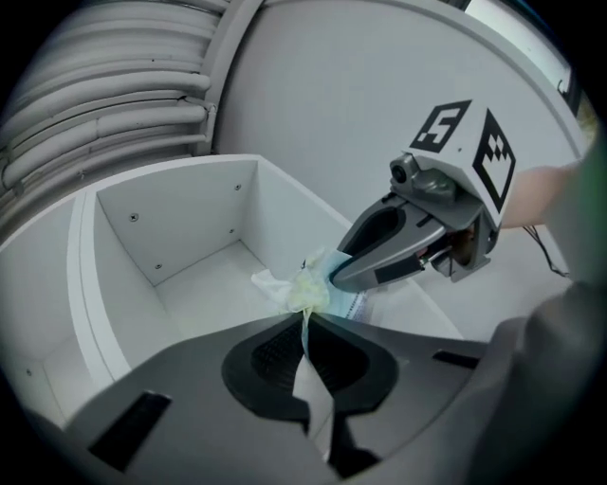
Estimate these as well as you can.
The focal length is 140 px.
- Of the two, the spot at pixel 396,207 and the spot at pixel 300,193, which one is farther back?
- the spot at pixel 300,193
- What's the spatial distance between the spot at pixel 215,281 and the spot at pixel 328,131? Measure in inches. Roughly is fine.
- 24 inches
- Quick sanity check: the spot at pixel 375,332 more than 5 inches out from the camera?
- no
